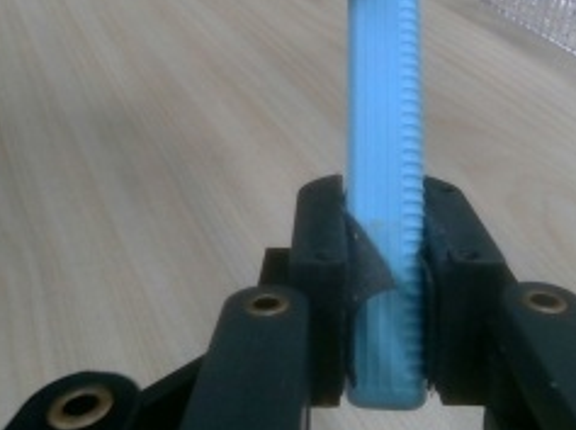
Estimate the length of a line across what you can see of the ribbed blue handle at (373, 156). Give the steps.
Real size ≈ 1.3 cm
Opposite edges: (348, 156), (421, 156)
Apparent size = 421 - 348 = 73 px
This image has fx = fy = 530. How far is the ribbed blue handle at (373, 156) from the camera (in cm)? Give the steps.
Distance from the camera = focal length * real size / apparent size = 530 * 1.3 / 73 = 9.4 cm
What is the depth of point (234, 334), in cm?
6.5
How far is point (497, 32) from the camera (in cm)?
29.9
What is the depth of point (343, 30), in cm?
30.0
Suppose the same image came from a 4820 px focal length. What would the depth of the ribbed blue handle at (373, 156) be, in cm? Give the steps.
Distance from the camera = focal length * real size / apparent size = 4820 * 1.3 / 73 = 85.8 cm
